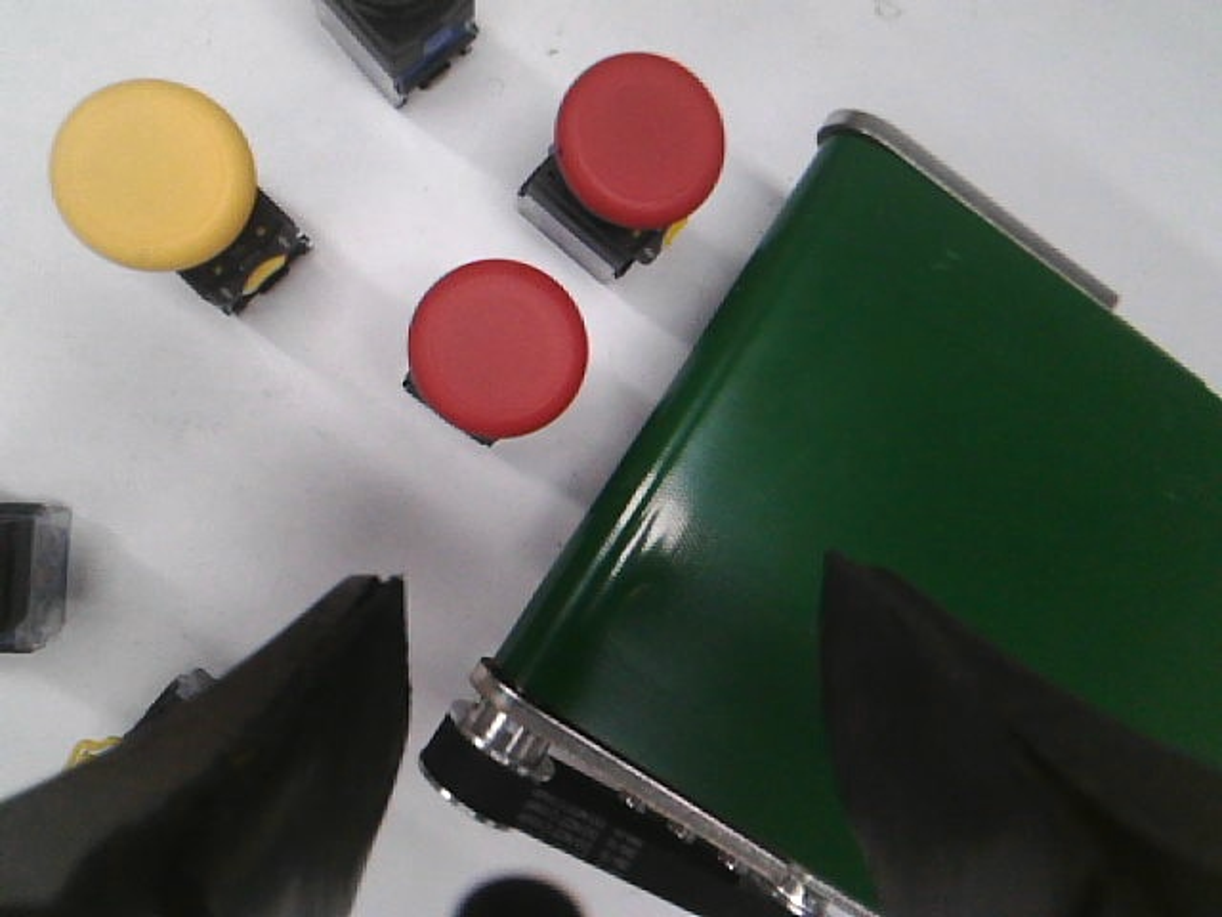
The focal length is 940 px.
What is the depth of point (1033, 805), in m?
0.067
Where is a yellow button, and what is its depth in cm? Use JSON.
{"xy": [153, 172], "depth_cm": 18.9}
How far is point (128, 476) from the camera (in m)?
0.257
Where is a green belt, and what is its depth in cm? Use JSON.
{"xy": [917, 440], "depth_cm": 22.4}
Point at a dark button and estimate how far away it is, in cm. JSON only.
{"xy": [398, 39], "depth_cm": 23.6}
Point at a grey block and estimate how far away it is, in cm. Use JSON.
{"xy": [29, 574], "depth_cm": 23.0}
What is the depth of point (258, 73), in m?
0.265
